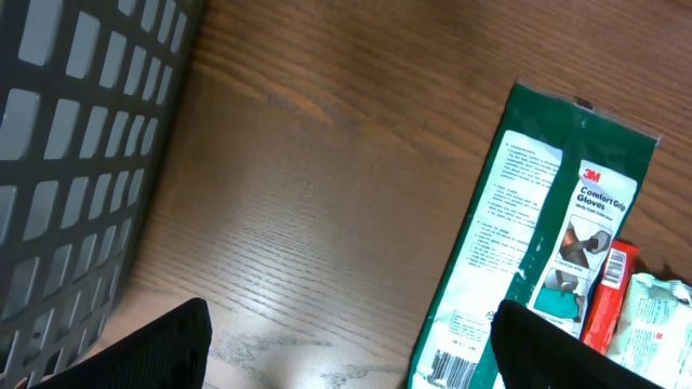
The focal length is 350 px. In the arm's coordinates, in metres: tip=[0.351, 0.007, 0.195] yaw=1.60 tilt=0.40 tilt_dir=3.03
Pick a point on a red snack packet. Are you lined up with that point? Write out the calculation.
Red snack packet: pixel (611, 290)
Where the gripper would land: (332, 218)
Offset right in the picture ≈ 0.242 m
Offset up in the picture ≈ -0.059 m
Picture right, in the arm's axes = (cos(yaw), sin(yaw)) = (cos(1.60), sin(1.60)) = (-0.029, 1.000)
Picture up, in the arm's axes = (-sin(yaw), cos(yaw)) = (-1.000, -0.029)
Move = offset right × picture right + offset up × picture up = 0.242 × (-0.029, 1.000) + (-0.059) × (-1.000, -0.029) = (0.052, 0.244) m
Target = tip + move = (0.351, 0.007) + (0.052, 0.244) = (0.403, 0.251) m
Length of the move = √(0.052² + 0.244²) = 0.249 m
Lined up (within 0.02 m)? 0.249 ≥ 0.02, so no
